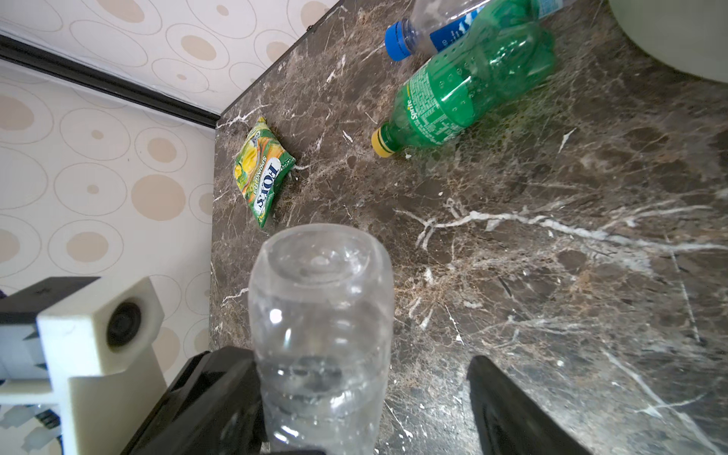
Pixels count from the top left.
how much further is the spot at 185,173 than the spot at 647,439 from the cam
505 millimetres

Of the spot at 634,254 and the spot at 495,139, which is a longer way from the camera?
The spot at 495,139

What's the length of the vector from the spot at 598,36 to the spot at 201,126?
808 millimetres

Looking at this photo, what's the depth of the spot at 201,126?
696 millimetres

